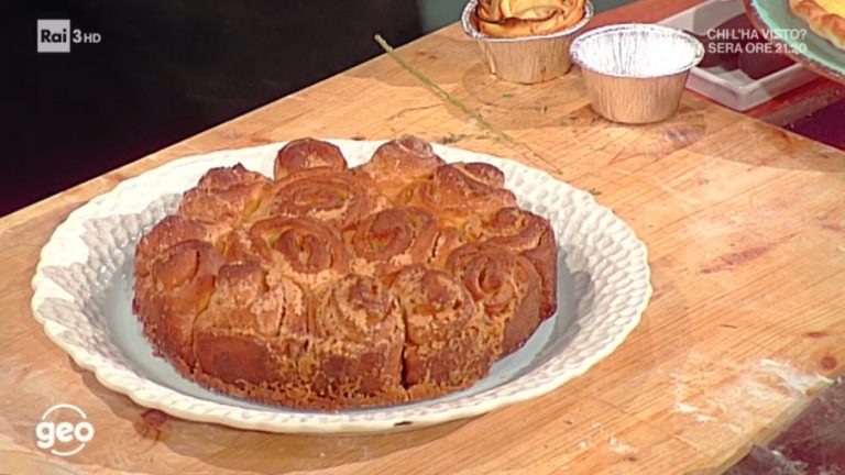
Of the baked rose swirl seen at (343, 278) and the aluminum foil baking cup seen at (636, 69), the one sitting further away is the aluminum foil baking cup.
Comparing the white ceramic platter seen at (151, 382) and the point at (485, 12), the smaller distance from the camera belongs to the white ceramic platter seen at (151, 382).
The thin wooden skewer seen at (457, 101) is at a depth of 155 centimeters.
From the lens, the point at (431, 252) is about 125 centimeters away.
